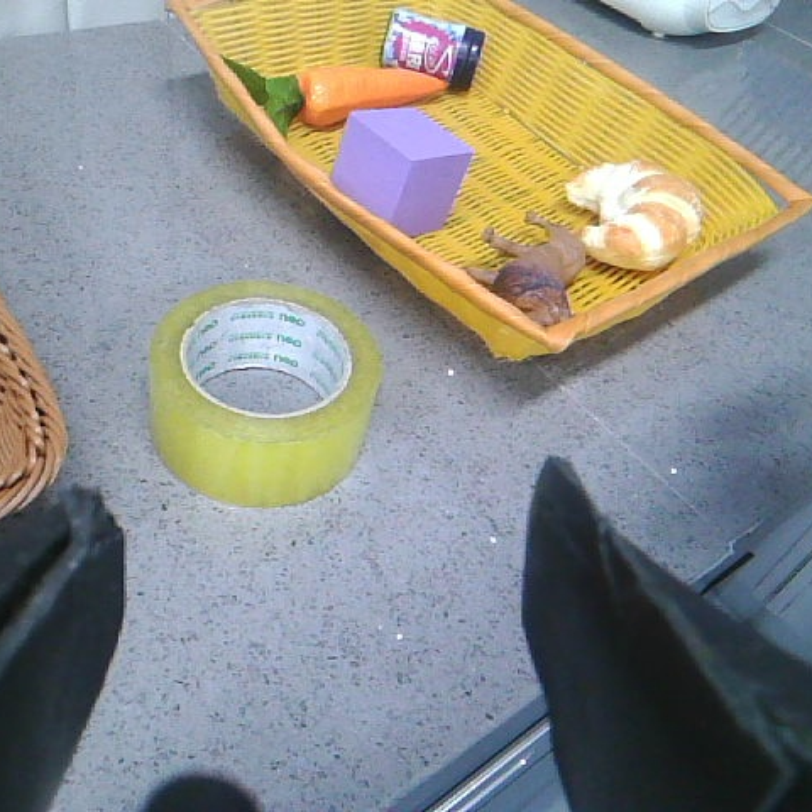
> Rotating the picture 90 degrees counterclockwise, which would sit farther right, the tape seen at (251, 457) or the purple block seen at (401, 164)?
the tape
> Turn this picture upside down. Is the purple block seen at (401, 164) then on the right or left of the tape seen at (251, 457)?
left
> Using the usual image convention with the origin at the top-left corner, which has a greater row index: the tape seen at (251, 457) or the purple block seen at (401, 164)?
the tape
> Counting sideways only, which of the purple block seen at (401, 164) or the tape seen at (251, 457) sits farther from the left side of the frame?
the purple block
